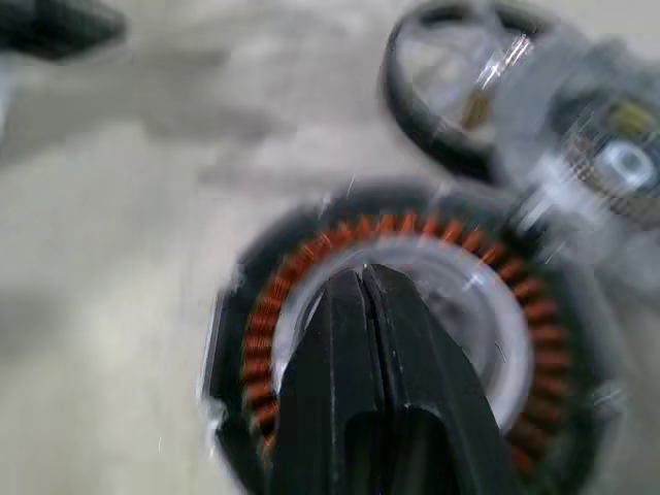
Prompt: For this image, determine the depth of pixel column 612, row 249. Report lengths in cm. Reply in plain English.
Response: The depth of pixel column 612, row 249 is 10.4 centimeters.

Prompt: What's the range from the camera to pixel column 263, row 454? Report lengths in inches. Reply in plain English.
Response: The estimated depth of pixel column 263, row 454 from the camera is 3.6 inches.

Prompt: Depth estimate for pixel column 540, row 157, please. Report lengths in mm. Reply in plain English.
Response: From where the picture was taken, pixel column 540, row 157 is about 115 millimeters away.

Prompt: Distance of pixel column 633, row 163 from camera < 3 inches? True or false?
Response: false

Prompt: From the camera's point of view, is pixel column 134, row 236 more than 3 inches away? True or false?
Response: true

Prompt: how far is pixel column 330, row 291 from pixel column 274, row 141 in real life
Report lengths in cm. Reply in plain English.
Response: The 3D distance between pixel column 274, row 141 and pixel column 330, row 291 comes to 10.2 centimeters.

